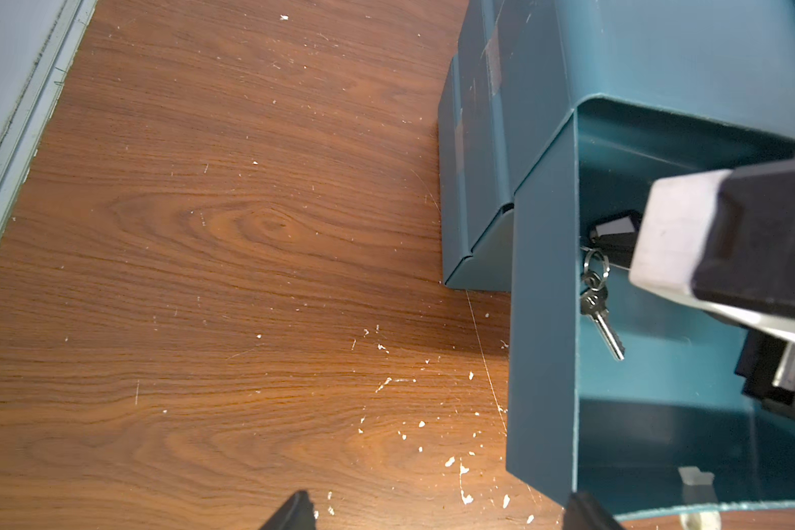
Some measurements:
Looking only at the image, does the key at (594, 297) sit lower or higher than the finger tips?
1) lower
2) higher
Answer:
2)
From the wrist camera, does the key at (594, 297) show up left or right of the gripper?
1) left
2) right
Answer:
2)
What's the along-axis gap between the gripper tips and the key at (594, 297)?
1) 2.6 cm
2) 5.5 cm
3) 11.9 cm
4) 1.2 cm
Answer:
3)
